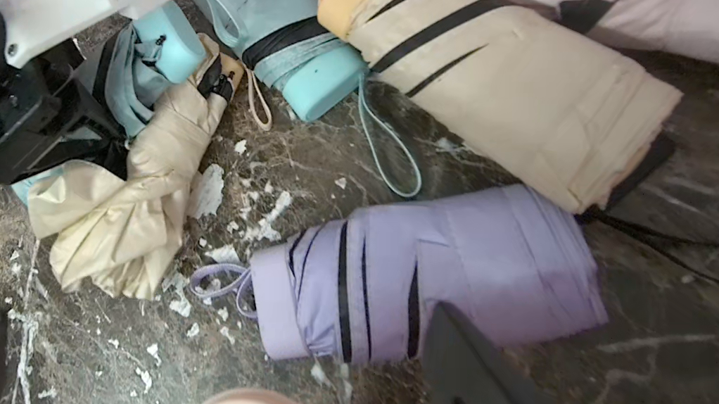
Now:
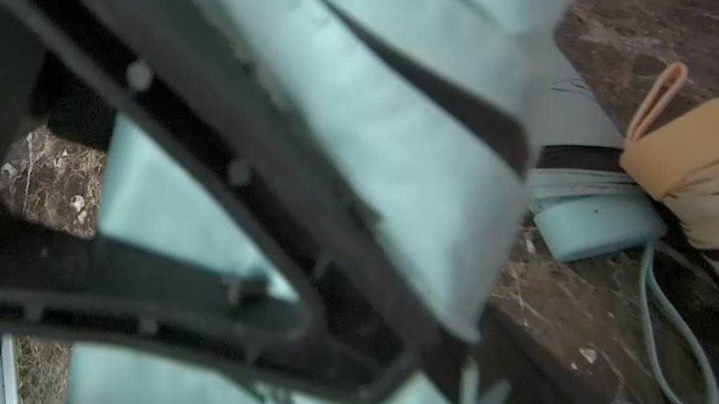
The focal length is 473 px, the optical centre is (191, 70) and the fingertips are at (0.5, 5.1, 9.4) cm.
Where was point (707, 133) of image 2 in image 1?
out of view
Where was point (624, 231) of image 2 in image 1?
[338, 77]
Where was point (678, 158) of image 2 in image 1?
[346, 3]
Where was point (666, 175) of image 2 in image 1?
[342, 19]
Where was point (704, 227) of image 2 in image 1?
[369, 48]
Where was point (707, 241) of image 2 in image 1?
[372, 58]
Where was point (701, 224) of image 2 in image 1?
[367, 46]
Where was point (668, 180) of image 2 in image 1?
[344, 22]
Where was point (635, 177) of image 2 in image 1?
[331, 30]
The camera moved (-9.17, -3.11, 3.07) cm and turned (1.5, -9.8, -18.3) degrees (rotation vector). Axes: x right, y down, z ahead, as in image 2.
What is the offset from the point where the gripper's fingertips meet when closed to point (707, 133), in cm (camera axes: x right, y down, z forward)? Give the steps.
Same point in image 1: out of view, so can't triangulate
Depth by eye ~ 22.1 cm
Right of the camera ~ 24.2 cm
Down from the camera ~ 2.7 cm
From the fingertips = (right, down, depth) - fingertips = (24.2, 2.7, 22.1) - (0.5, 5.1, 9.4) = (23.7, -2.4, 12.7) cm
If I closed now, would that point be between the fingertips? no
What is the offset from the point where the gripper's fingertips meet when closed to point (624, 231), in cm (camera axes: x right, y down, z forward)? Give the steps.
Same point in image 1: (338, 77)
Lens distortion: small
With the camera's turn undone = (338, 77) rotated by (-1.5, 9.8, 18.3) degrees = (419, 153)
Shift in x = 419 - 624 = -205 px
Pixels from centre = 419 - 191 = 228 px
Depth = (focal length * move right - pixels from centre * move ahead) / shift = (473 * (-9.17) - 228 * 3.07) / (-205) = (-4337.41 - 699.96) / (-205) = -5037.37 / (-205) = 24.6 cm
Right of the camera ~ 22.6 cm
Down from the camera ~ 7.8 cm
From the fingertips = (right, down, depth) - fingertips = (22.6, 7.8, 24.6) - (0.5, 5.1, 9.4) = (22.1, 2.7, 15.2) cm
If I closed now, would that point be between the fingertips? no
